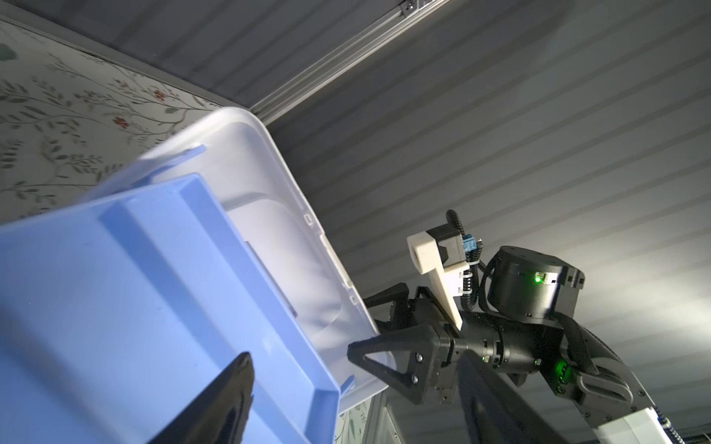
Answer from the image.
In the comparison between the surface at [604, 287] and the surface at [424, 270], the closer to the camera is the surface at [424, 270].
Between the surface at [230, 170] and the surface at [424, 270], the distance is 18.2 centimeters.
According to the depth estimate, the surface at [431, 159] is 58.0 centimeters from the camera.
